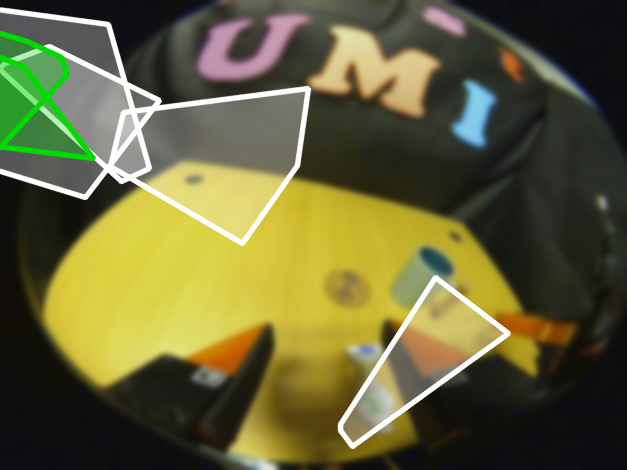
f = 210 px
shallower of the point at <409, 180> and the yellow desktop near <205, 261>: the yellow desktop near <205, 261>
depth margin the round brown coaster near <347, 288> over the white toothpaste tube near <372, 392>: 15.6 centimeters
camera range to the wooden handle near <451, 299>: 25.0 centimeters
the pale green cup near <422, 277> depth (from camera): 26.3 centimeters
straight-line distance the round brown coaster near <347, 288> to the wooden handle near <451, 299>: 16.7 centimeters
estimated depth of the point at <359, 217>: 51.8 centimeters
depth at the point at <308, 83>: 42.3 centimeters
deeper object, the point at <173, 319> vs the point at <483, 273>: the point at <483, 273>
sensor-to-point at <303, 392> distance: 17.1 centimeters
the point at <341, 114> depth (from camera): 48.5 centimeters
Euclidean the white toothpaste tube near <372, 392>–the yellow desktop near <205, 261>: 31.0 centimeters
